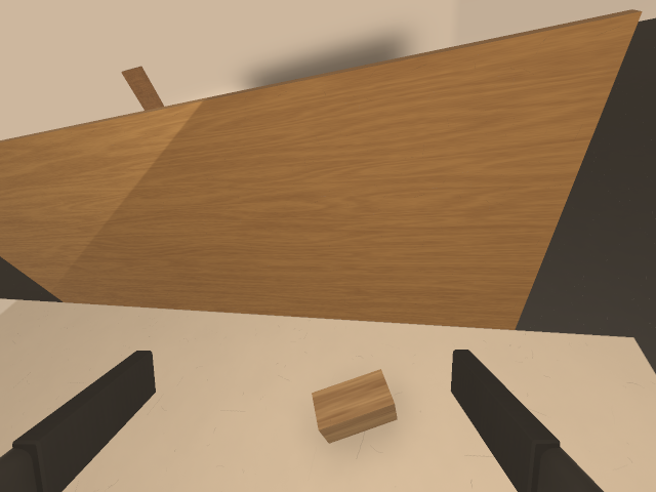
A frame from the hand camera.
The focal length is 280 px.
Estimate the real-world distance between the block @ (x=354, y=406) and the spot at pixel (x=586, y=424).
Roughly 21.8 centimetres.
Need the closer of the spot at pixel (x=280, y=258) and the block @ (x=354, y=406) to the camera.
The block @ (x=354, y=406).
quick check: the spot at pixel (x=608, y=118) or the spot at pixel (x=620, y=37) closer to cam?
The spot at pixel (x=620, y=37).
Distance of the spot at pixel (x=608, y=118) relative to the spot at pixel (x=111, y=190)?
Roughly 260.4 centimetres.
